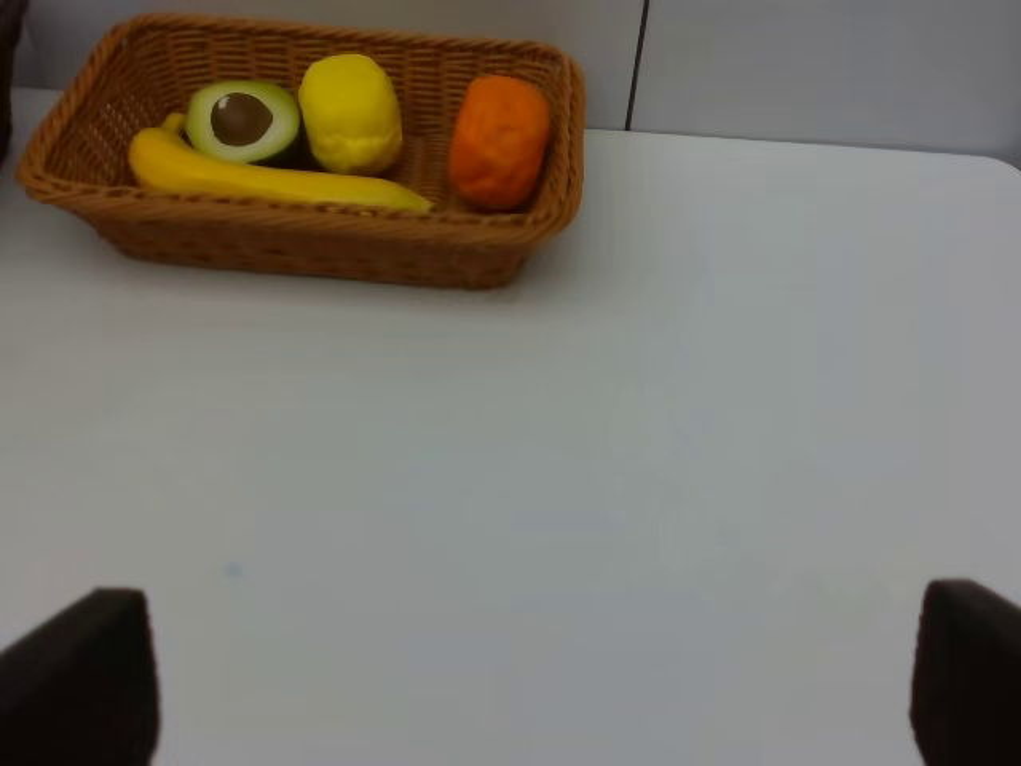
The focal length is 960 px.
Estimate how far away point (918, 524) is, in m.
0.459
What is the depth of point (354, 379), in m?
0.508
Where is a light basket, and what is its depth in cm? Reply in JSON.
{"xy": [303, 246], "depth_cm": 52.3}
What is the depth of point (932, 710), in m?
0.115
